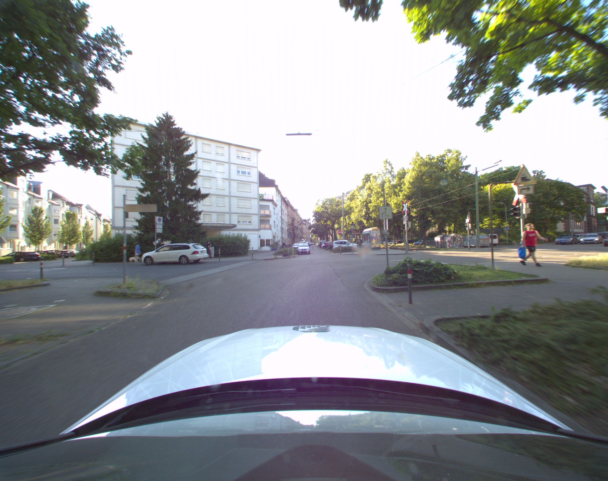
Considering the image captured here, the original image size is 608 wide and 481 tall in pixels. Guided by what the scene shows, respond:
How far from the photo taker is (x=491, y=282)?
6515mm

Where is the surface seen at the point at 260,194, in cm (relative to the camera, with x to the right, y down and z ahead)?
(-967, -907, 4637)

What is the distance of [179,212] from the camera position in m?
21.1

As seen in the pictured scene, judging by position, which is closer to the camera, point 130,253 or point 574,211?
point 130,253

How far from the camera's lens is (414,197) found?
33.7 meters

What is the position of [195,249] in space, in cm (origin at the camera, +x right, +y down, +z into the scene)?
(-793, 74, 1592)

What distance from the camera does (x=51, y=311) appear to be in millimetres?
5213

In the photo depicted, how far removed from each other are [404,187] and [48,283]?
132 ft

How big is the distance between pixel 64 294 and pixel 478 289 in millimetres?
11940

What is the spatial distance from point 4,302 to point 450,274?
40.8 feet

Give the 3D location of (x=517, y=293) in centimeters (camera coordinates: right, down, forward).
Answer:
(500, 128, 545)

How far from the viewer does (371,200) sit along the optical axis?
5298cm

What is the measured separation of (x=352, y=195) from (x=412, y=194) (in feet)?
147

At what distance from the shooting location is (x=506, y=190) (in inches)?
2125

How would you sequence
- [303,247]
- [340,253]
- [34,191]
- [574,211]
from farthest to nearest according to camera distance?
[34,191]
[574,211]
[303,247]
[340,253]

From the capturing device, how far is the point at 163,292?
24.8ft

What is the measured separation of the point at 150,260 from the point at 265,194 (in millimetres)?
36073

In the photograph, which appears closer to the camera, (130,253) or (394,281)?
(394,281)

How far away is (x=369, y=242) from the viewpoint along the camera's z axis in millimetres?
31184

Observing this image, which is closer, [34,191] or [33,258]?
[33,258]

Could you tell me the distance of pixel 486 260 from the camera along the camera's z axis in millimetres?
12910

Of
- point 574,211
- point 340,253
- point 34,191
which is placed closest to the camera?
point 340,253

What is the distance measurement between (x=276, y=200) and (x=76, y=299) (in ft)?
156
